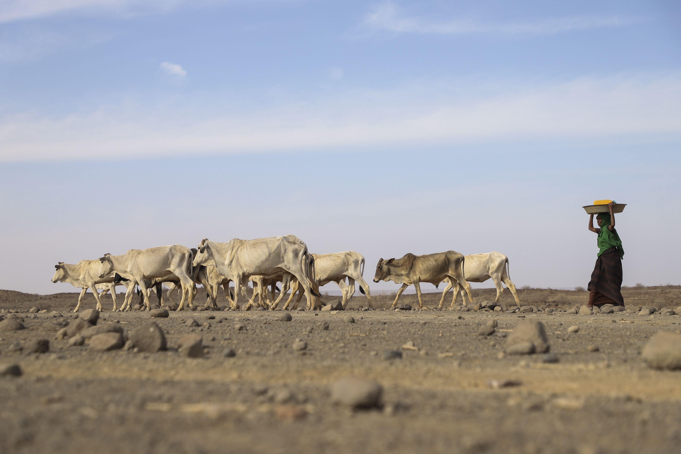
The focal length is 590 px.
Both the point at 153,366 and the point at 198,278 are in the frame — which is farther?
the point at 198,278

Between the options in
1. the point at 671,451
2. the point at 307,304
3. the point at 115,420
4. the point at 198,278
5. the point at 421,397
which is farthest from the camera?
the point at 198,278

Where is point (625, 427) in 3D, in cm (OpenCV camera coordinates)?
(168, 119, 347)

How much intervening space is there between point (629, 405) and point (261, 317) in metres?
10.3

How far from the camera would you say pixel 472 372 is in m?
5.57

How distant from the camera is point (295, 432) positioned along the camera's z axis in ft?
10.9

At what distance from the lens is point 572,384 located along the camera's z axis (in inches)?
195

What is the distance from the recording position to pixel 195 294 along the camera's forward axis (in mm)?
24781

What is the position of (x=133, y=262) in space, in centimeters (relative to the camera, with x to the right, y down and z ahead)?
(-781, 135, 2216)

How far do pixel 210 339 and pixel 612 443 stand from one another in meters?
6.07

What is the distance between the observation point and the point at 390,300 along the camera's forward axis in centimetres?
3369

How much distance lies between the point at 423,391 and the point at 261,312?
1222 centimetres

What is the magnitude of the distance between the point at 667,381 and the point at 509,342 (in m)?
2.24

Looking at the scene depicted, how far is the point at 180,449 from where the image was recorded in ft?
9.82

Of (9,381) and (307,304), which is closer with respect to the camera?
(9,381)

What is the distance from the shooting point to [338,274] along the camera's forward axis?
2408cm

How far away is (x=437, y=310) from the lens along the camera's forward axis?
18.8 meters

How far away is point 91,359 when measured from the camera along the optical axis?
633 cm

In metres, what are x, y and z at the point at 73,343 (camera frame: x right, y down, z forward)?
(-3.35, 1.47, 7.38)

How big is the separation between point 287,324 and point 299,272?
957 cm

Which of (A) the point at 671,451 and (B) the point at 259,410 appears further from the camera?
(B) the point at 259,410

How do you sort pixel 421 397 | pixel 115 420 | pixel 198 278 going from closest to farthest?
pixel 115 420, pixel 421 397, pixel 198 278

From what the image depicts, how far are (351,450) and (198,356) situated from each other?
3.86 m
